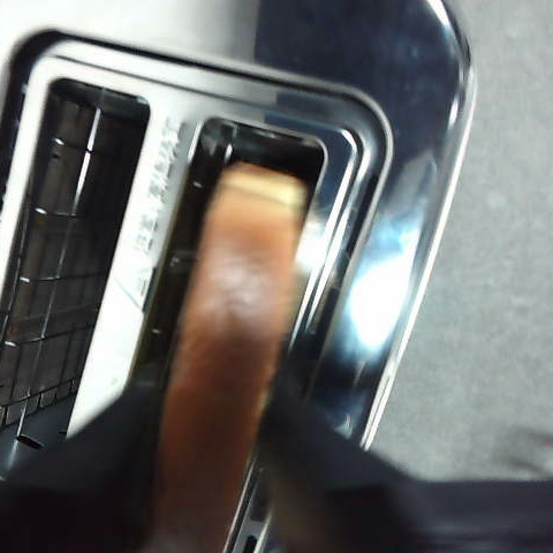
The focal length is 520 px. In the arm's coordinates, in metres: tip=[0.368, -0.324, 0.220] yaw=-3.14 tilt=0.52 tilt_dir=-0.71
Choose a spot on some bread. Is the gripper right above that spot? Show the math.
Bread: at (225, 347)
Going straight down, the gripper lands at: (233, 367)
Gap right in the picture ≈ 0.018 m
Gap up in the picture ≈ 0.015 m
Picture right, in the arm's axes = (cos(yaw), sin(yaw)) = (cos(-3.14), sin(-3.14)) = (-1.000, -0.002)
Picture up, in the arm's axes = (-sin(yaw), cos(yaw)) = (0.002, -1.000)
Move = gap right · picture right + gap up · picture up = 0.018 · (-1.000, -0.002) + 0.015 · (0.002, -1.000) = (-0.018, -0.015) m
Target = tip + move = (0.368, -0.324) + (-0.018, -0.015) = (0.350, -0.339) m
Length of the move = √((-0.018)² + (-0.015)²) = 0.023 m
Lined up (within 0.02 m)? 0.023 ≥ 0.02, so no
